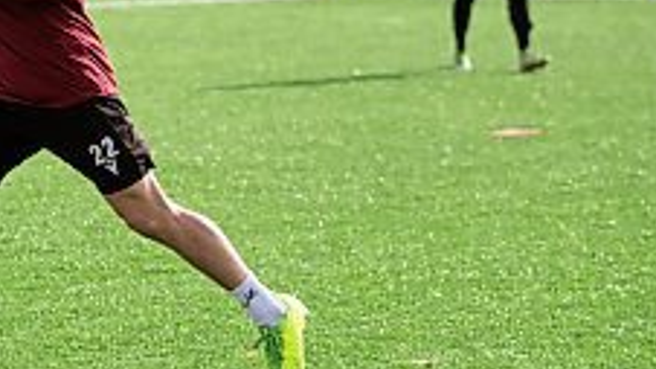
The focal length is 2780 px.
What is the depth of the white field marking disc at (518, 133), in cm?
1651.6
